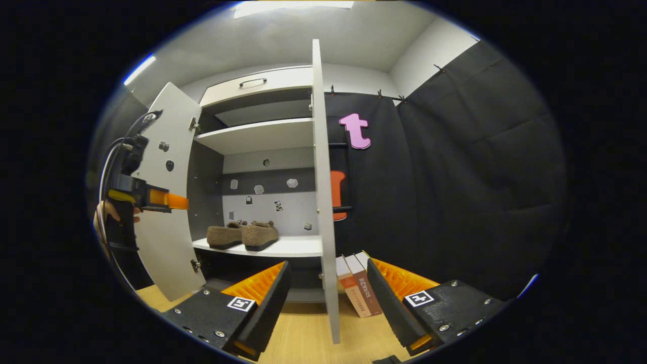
the spot at (248, 222) distance from viewpoint ... 0.741 m
farther item, the spot at (220, 254) vs the spot at (381, 112) ... The spot at (381, 112)
the spot at (263, 190) range from camera ... 0.770 m
camera range to the spot at (375, 230) ... 0.969 m
depth at the spot at (238, 157) ... 0.781 m
the spot at (249, 118) depth ... 0.728 m
measured distance the spot at (263, 190) to the spot at (249, 118) ... 0.446 m
3D distance between the spot at (220, 254) and the spot at (238, 157) ... 0.586 m
